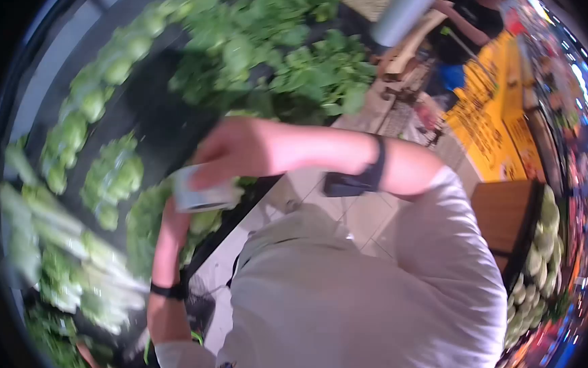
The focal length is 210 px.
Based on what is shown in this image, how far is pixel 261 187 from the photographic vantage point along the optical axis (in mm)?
787

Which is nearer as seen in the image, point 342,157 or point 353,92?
point 342,157

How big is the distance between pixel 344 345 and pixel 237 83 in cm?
61.6

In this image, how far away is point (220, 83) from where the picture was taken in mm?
507

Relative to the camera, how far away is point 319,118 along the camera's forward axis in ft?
2.417

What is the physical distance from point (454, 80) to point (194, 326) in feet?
7.484

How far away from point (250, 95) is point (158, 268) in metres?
0.539

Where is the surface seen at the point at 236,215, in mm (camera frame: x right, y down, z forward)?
(-207, 112, 728)

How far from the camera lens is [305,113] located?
0.704m

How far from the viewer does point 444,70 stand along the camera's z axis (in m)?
0.912

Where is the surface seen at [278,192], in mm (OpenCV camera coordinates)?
(-111, 56, 1455)

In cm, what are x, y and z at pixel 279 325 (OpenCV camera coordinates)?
(-2.0, 18.0, 22.1)

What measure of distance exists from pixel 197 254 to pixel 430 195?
0.765 metres

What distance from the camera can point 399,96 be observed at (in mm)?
1181

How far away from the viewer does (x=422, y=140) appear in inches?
46.35

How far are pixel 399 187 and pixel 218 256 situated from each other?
1.547 m

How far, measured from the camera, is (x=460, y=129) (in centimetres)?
130.2

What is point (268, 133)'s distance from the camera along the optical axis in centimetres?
19.3

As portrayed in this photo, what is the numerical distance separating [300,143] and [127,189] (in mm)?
615
